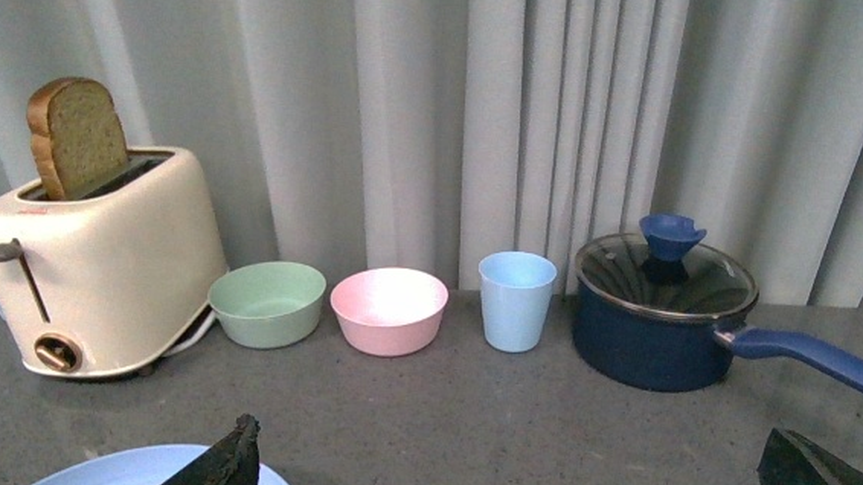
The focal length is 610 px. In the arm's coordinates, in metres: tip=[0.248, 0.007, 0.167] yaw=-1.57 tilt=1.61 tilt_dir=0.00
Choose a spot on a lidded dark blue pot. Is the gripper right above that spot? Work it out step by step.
Lidded dark blue pot: at (660, 310)
Spot straight below the gripper: below the image
Offset right in the image ~ 0.161 m
Offset up in the image ~ 0.373 m
Image right, in the arm's axes = (cos(yaw), sin(yaw)) = (cos(-1.57), sin(-1.57)) = (0.001, -1.000)
Image up, in the arm's axes = (-sin(yaw), cos(yaw)) = (1.000, 0.001)
Move = offset right * image right + offset up * image up = 0.161 * (0.001, -1.000) + 0.373 * (1.000, 0.001) = (0.373, -0.161) m
Target = tip + move = (0.248, 0.007) + (0.373, -0.161) = (0.621, -0.154) m
Length of the move = sqrt(0.373**2 + (-0.161)**2) = 0.406 m
Lined up (within 0.02 m)? 0.406 >= 0.02, so no
